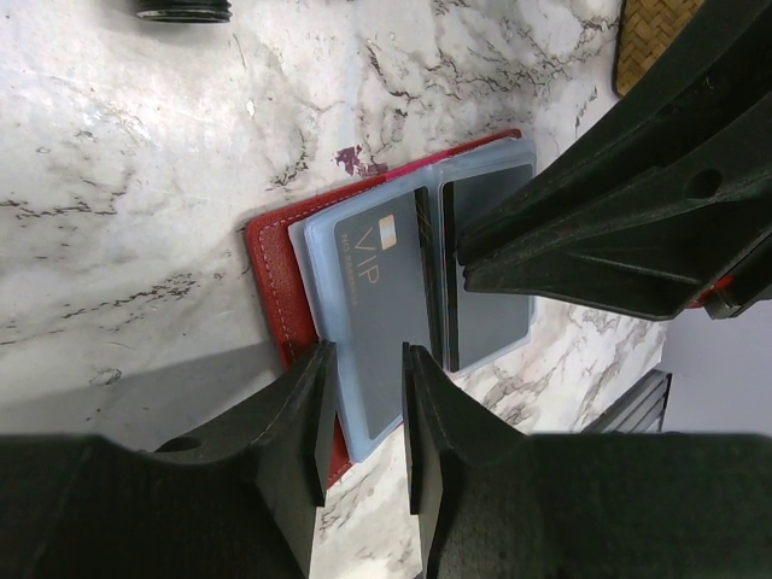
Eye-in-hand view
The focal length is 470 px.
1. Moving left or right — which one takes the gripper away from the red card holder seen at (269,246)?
right
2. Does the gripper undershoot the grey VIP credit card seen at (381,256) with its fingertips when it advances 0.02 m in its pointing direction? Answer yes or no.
yes
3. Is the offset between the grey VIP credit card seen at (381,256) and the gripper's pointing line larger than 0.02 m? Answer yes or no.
no
